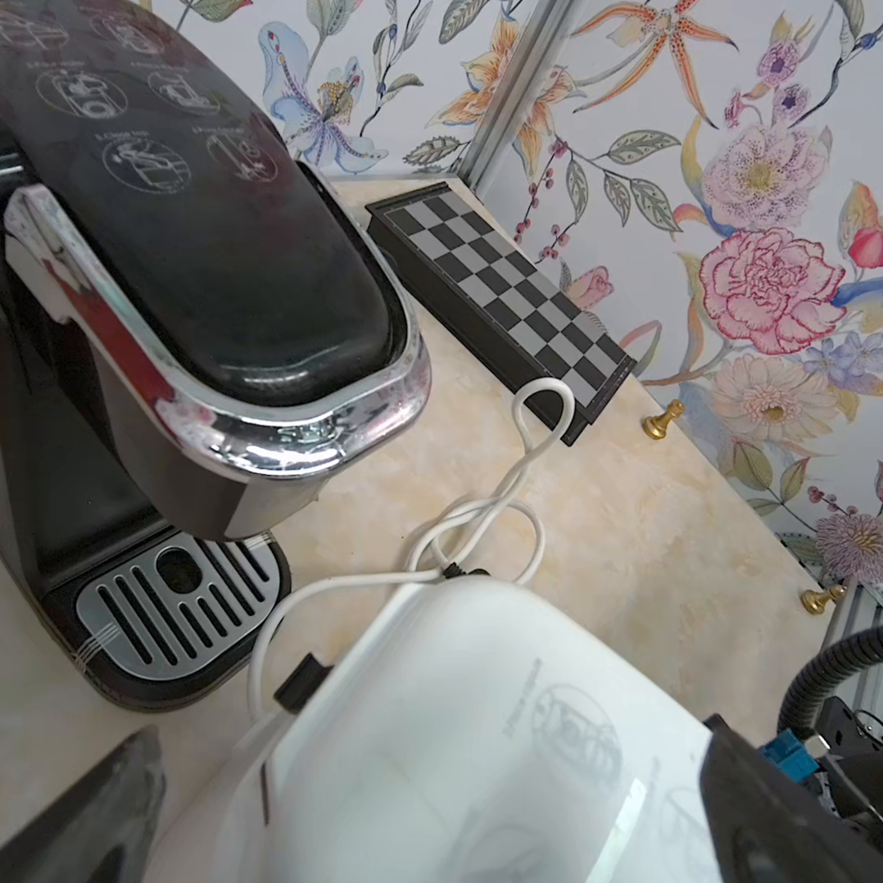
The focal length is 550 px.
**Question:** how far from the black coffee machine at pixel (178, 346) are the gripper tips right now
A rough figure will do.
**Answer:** 4 inches

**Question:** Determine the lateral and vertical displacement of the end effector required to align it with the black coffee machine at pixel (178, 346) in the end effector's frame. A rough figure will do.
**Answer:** left: 3 inches, up: 2 inches

